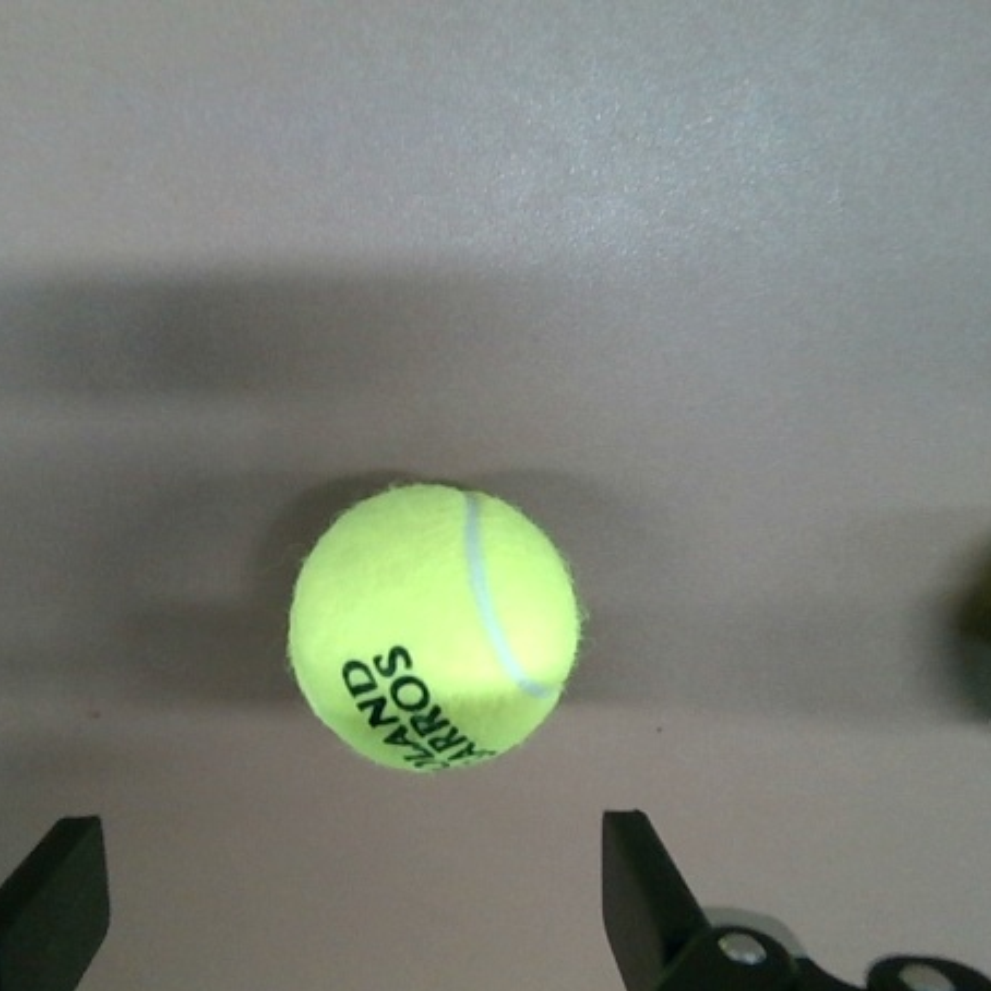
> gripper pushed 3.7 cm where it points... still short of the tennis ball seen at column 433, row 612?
no
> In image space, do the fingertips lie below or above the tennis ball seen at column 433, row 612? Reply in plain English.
The fingertips appear below the tennis ball seen at column 433, row 612 in the picture.
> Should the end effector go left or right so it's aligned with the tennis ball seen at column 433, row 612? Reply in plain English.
The lateral correction needed for the tennis ball seen at column 433, row 612 is to the right.
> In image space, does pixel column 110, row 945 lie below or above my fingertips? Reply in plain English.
In the shot, pixel column 110, row 945 is below the fingertips.
